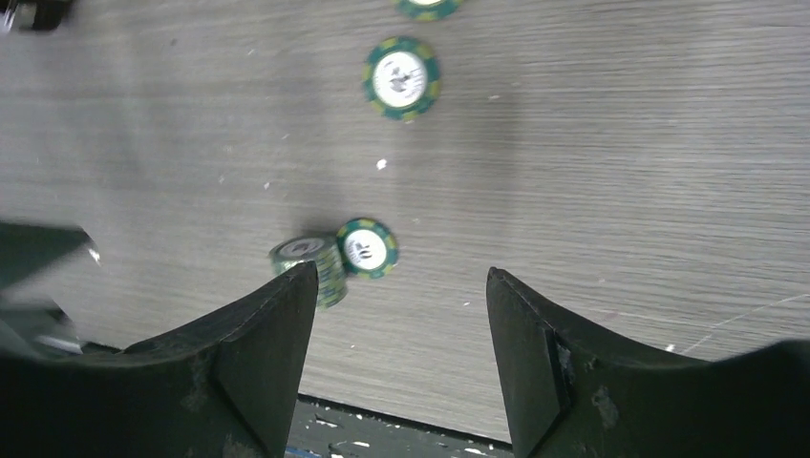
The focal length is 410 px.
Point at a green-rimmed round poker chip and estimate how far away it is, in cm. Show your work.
Position in the image: (400, 69)
Edge pixels: (401, 36), (401, 119)
Apparent size = 119 - 36 = 83 px
Physical size: about 4.0 cm
Depth = focal length * physical size / apparent size = 410 * 4.0 / 83 = 19.8 cm
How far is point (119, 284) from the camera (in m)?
0.349
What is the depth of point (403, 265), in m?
0.253
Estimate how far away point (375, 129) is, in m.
0.225
